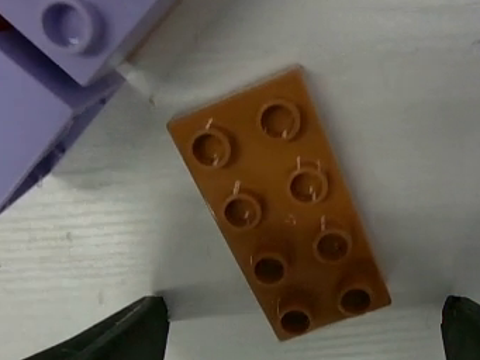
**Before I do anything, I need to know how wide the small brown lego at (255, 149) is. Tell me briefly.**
Maybe 3.1cm.

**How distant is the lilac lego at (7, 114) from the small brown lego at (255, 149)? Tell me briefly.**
Roughly 4.9cm in a straight line.

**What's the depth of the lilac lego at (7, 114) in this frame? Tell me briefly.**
Somewhere near 9.5cm.

